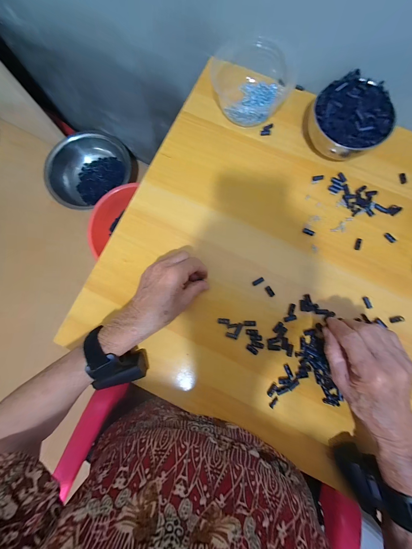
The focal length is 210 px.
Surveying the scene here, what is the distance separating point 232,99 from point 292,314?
39.8 cm

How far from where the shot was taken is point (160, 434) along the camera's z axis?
0.27 meters

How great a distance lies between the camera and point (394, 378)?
21.5 cm

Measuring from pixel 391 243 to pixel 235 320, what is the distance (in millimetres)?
289

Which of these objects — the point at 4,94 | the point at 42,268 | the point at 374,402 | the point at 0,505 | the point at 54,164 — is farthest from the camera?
the point at 42,268

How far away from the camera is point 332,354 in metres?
0.27

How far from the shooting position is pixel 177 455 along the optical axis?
241mm

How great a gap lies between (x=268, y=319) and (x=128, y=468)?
25.2 centimetres

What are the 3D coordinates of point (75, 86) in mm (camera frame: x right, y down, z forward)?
(-408, -587, 654)

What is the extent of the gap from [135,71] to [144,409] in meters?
0.75

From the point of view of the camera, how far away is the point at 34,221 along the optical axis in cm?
112.7

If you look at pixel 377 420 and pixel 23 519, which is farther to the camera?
pixel 377 420

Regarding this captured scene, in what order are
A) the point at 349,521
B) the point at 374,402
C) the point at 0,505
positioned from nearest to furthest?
the point at 0,505
the point at 374,402
the point at 349,521

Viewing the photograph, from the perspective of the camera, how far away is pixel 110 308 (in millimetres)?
344

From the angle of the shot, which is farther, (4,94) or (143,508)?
(4,94)

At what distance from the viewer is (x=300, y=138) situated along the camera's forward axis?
1.239 feet

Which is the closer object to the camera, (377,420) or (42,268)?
(377,420)

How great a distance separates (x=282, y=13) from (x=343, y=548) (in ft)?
3.32

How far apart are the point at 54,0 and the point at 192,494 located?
0.92m

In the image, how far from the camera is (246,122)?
1.185 ft

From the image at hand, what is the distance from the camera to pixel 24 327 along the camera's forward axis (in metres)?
1.09

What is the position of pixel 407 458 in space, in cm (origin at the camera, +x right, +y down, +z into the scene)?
(21.7, 19.9, 22.5)

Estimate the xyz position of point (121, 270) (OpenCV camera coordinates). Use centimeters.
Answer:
(-14.1, -0.6, 34.9)
